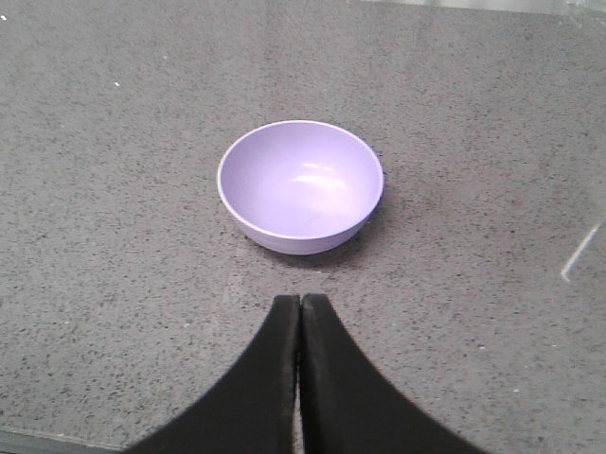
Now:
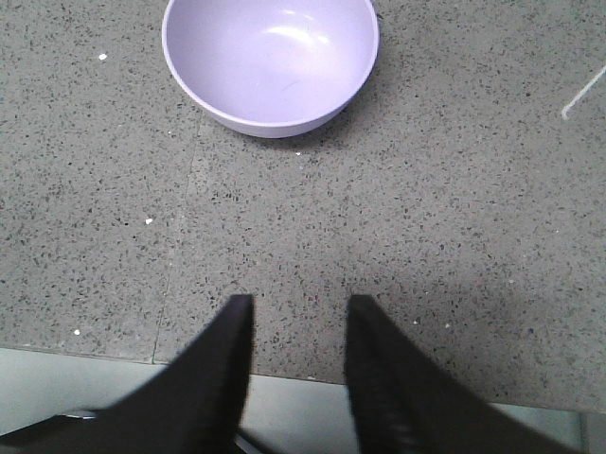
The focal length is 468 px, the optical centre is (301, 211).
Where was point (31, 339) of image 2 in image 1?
[66, 429]
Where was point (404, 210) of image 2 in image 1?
[413, 322]
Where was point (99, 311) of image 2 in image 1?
[132, 405]
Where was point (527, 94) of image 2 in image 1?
[512, 231]
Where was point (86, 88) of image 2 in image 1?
[148, 219]
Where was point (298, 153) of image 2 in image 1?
[319, 272]
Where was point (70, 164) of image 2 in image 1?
[126, 276]
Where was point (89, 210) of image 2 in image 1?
[136, 314]
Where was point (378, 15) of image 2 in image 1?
[383, 172]
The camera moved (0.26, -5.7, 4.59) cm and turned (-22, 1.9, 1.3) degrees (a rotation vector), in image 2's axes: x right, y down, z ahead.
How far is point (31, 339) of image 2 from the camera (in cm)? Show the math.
In image 1: (66, 429)
Lens distortion: small
Corrected for the turn = (66, 429) rotated by (22, -1.9, -1.3) degrees = (72, 242)
Parallax in y = 242 - 339 = -97 px
Pixels from centre = 242 - 211 = 31 px
Depth = (focal length × move down - pixels from centre × move ahead) / parallax = (468 × (-5.7) - 31 × 4.59) / (-97) = (-2667.6 - 142.29) / (-97) = -2809.89 / (-97) = 29.0 cm
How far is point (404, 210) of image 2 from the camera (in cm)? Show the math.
In image 1: (413, 322)
Lens distortion: small
Corrected for the turn = (413, 322) rotated by (22, -1.9, -1.3) degrees = (395, 137)
Parallax in y = 137 - 210 = -73 px
Pixels from centre = 137 - 211 = -74 px
Depth = (focal length × move down - pixels from centre × move ahead) / parallax = (468 × (-5.7) - (-74) × 4.59) / (-73) = (-2667.6 - (-339.66)) / (-73) = -2327.94 / (-73) = 31.9 cm
